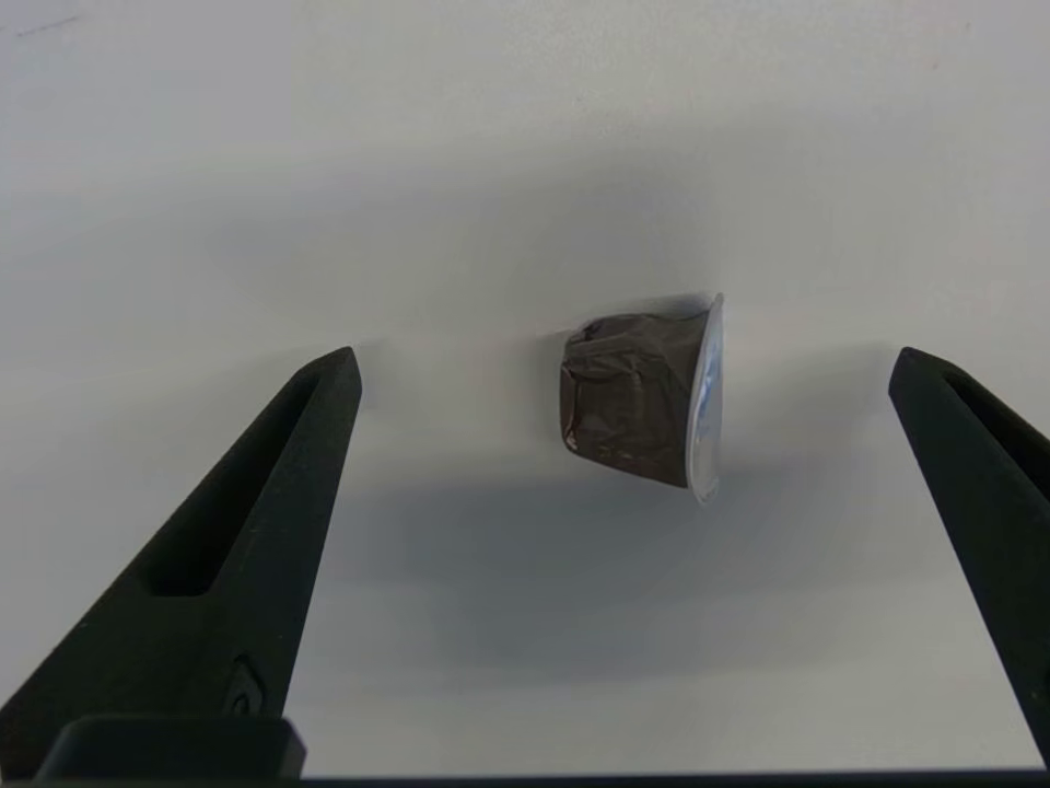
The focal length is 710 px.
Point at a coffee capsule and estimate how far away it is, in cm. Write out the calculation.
Position in the image: (643, 396)
Edges: (639, 476), (641, 311)
Size in the image = sqrt((641 - 639)**2 + (476 - 311)**2) = 165 px
Physical size ~ 2.9 cm
Depth = focal length * physical size / size in the image = 710 * 2.9 / 165 = 12.5 cm
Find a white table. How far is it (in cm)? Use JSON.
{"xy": [90, 164], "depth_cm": 12.1}
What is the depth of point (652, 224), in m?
0.13
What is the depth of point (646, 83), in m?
0.12
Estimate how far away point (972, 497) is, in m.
0.10
